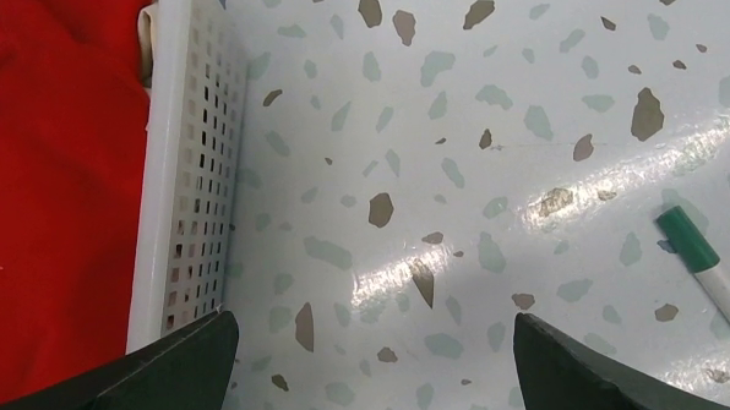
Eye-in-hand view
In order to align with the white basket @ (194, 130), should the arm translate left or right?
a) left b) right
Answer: a
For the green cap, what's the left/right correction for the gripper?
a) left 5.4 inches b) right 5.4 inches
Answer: b
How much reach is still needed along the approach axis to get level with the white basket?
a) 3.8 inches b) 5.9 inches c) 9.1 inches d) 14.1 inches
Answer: a
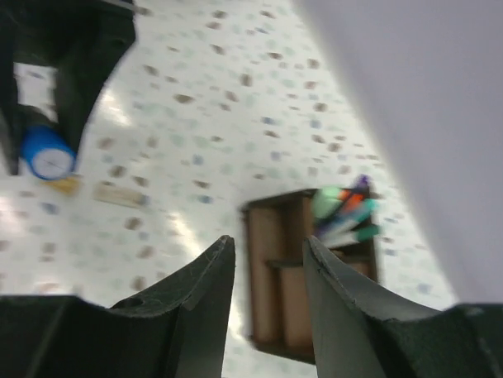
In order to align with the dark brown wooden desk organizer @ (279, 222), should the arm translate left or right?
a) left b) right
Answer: b
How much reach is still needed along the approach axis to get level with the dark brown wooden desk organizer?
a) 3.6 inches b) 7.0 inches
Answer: b
